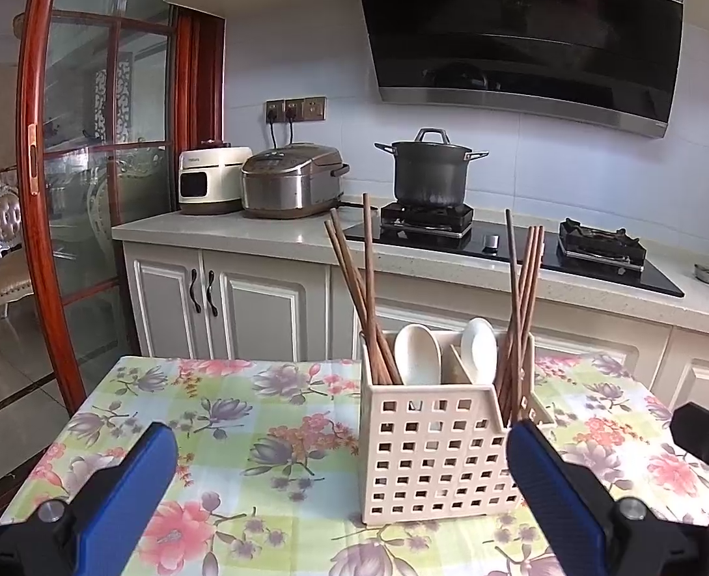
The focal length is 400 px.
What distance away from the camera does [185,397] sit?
46.3cm

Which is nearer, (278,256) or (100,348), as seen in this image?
(278,256)

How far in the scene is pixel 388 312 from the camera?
0.865 m

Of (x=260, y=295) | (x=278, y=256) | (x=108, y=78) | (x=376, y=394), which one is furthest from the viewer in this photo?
(x=108, y=78)

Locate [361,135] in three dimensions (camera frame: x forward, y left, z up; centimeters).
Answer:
(135.1, -2.8, 54.1)

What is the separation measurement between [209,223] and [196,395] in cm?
75.4

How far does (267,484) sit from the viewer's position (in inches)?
13.40

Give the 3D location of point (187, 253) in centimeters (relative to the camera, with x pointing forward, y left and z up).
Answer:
(104.8, 46.1, 10.0)

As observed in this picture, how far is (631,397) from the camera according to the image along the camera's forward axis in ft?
1.572

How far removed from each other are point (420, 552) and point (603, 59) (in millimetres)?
1190

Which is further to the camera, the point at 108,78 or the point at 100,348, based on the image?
the point at 100,348

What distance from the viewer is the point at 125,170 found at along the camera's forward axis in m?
1.320

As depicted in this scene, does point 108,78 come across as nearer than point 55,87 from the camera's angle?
No

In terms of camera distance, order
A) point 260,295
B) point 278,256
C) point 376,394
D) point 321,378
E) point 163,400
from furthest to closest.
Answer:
point 260,295 > point 278,256 > point 321,378 > point 163,400 > point 376,394

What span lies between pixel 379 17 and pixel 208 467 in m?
1.172

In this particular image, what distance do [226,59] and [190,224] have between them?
857 millimetres

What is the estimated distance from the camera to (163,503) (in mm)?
299

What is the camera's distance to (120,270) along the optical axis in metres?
1.380

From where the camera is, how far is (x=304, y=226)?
106.1 centimetres

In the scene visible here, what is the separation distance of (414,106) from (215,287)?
863 millimetres

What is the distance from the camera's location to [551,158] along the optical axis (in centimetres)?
112.4

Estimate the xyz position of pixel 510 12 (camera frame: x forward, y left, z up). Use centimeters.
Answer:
(83.5, -42.2, 74.7)

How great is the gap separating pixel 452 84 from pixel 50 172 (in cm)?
130.3
